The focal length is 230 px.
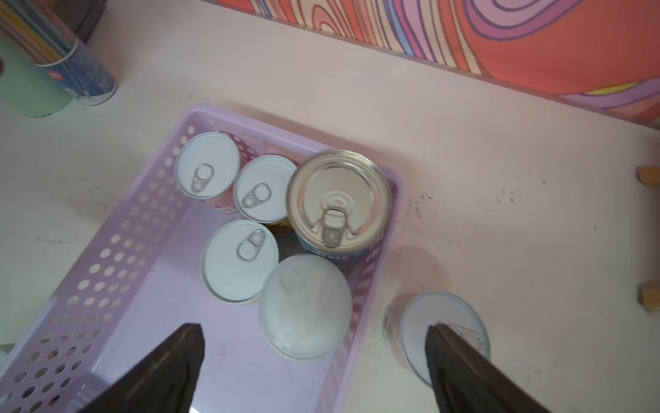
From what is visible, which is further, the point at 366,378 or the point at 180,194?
the point at 180,194

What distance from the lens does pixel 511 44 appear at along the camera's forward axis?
360 mm

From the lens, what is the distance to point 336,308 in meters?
0.186

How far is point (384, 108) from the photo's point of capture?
368mm

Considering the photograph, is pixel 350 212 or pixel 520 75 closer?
pixel 350 212

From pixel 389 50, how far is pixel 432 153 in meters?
0.226

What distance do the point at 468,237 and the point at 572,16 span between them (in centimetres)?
31.6

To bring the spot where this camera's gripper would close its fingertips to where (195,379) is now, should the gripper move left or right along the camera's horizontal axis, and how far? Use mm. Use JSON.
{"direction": "left", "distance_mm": 51}

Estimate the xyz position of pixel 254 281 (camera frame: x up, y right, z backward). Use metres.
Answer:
(-0.066, -0.061, -0.218)

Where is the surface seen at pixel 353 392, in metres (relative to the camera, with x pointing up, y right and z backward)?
(-0.178, 0.036, -0.237)

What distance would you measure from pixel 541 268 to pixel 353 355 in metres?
0.261

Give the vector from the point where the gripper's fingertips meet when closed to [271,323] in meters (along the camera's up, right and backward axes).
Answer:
(-0.037, -0.038, -0.089)

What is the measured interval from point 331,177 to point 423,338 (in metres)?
0.154

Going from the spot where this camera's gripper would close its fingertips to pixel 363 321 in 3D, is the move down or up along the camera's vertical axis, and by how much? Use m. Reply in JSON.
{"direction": "down", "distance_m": 0.039}

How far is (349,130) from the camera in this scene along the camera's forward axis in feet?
1.159

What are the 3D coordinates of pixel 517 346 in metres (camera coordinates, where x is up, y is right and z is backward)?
(-0.140, 0.214, -0.248)

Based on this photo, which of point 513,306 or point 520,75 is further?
point 520,75

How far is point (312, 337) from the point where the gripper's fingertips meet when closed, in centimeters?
9.6

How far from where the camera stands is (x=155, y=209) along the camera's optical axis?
0.266 metres

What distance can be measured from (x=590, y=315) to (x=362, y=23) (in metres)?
0.510

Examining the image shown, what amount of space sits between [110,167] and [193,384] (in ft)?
1.233

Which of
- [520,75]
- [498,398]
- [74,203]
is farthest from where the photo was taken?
[520,75]

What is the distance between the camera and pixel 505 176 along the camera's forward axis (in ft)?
1.050

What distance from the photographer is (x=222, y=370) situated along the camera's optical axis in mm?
246

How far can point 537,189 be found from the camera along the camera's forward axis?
0.312 meters

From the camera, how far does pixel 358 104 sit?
37.1cm

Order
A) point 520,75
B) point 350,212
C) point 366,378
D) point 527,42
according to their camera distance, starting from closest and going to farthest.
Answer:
point 350,212 → point 366,378 → point 527,42 → point 520,75
